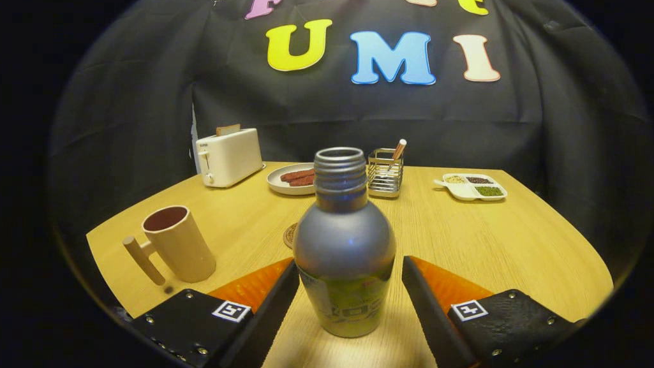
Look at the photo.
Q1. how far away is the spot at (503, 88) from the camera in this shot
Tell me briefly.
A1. Estimated at 495 mm.

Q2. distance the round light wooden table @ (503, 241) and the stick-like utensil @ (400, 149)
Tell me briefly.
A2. Just about 270 mm.

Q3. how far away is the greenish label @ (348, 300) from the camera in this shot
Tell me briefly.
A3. I'd say 110 mm.

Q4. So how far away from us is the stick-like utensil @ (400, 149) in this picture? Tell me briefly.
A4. About 381 mm.

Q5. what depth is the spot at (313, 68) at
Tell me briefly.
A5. 734 mm or so.

